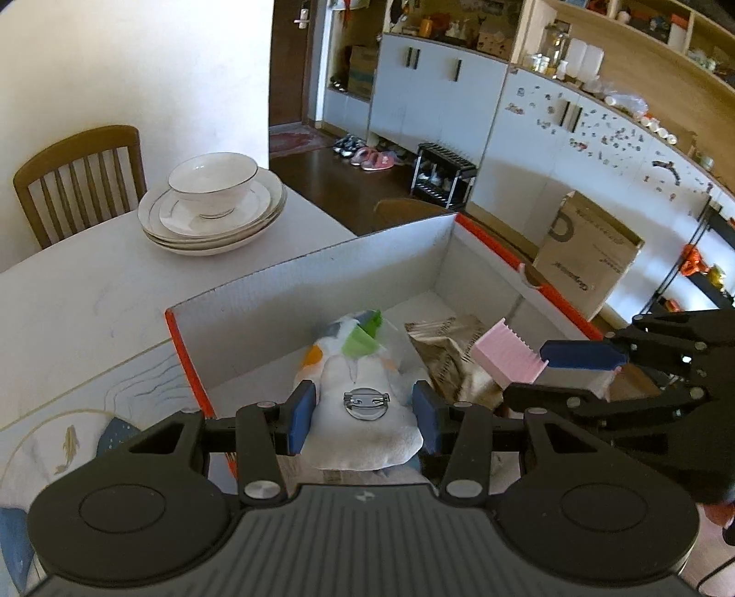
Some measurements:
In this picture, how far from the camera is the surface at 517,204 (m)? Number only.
1.7

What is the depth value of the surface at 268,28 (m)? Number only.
0.8

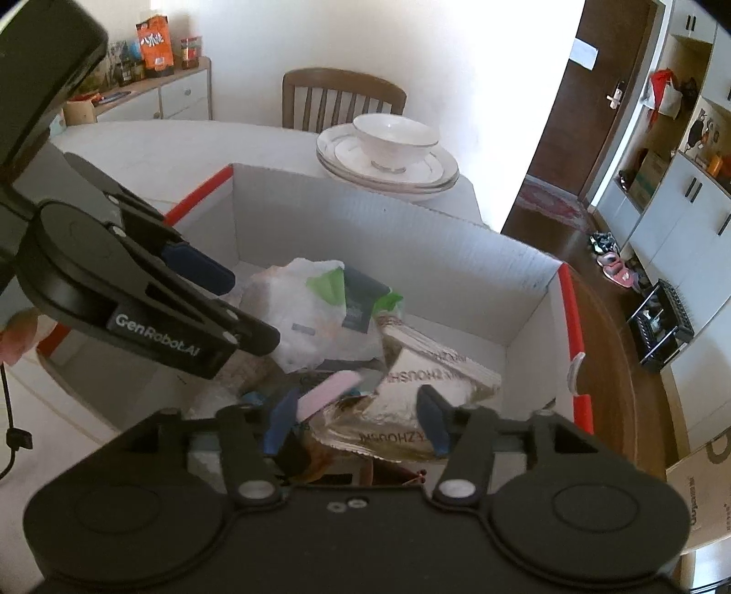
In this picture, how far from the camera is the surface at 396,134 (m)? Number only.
0.4

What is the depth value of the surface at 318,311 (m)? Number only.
0.2

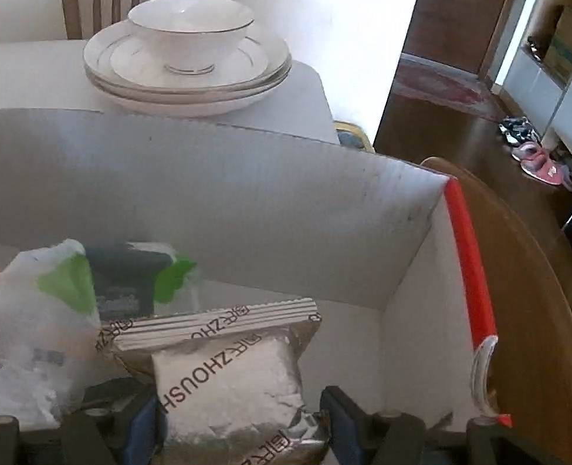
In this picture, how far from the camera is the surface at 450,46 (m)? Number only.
2.6

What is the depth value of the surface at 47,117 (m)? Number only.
0.2

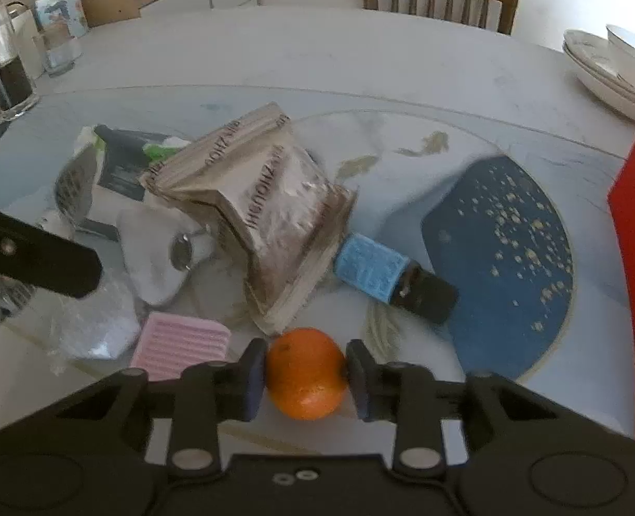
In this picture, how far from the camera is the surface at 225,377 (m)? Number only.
0.1

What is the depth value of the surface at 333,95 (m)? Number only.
0.3

